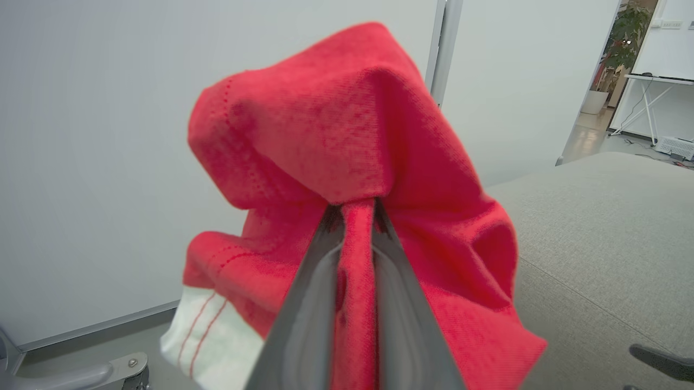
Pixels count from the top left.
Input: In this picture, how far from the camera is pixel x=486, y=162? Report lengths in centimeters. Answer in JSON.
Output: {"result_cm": 99.4}
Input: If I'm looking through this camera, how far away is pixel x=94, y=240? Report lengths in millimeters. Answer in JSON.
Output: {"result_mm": 455}
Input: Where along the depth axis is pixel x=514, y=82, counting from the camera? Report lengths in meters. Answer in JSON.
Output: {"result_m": 0.875}
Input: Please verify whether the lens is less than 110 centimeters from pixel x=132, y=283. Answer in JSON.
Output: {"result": true}
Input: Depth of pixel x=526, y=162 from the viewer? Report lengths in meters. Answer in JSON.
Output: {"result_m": 1.139}
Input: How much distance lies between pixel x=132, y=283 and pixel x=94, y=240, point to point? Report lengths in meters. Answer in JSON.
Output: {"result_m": 0.121}
